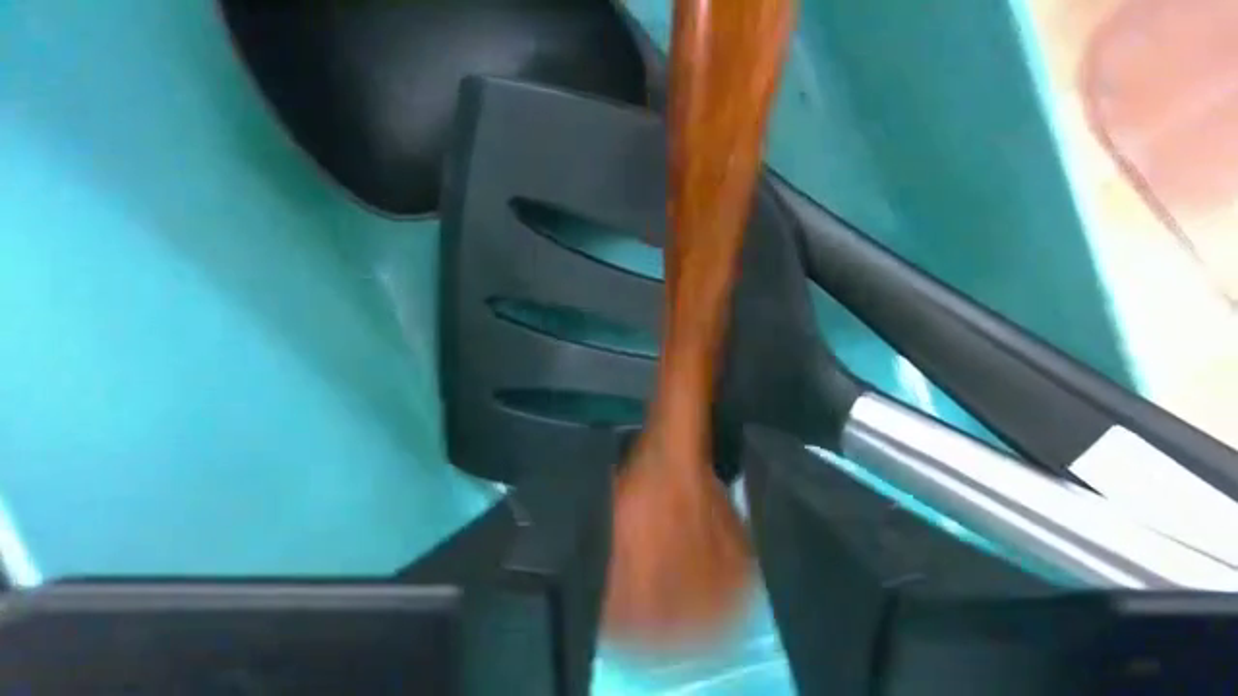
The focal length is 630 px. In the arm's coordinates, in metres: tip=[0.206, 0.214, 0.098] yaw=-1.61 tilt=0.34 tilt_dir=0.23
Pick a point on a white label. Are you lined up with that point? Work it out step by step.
White label: at (1124, 466)
Where the gripper would land: (682, 442)
Gap right in the image: about 0.078 m
Gap up in the image: about -0.002 m
Image right, in the arm's axes = (cos(yaw), sin(yaw)) = (cos(-1.61), sin(-1.61)) = (-0.039, -0.999)
Image up, in the arm's axes = (-sin(yaw), cos(yaw)) = (0.999, -0.039)
Move = gap right * image right + gap up * image up = 0.078 * (-0.039, -0.999) + (-0.002) * (0.999, -0.039) = (-0.005, -0.078) m
New position = tip + move = (0.206, 0.214) + (-0.005, -0.078) = (0.201, 0.136) m
Length of the move = sqrt((-0.005)^2 + (-0.078)^2) = 0.078 m
Lined up (within 0.02 m)? 0.078 >= 0.02, so no
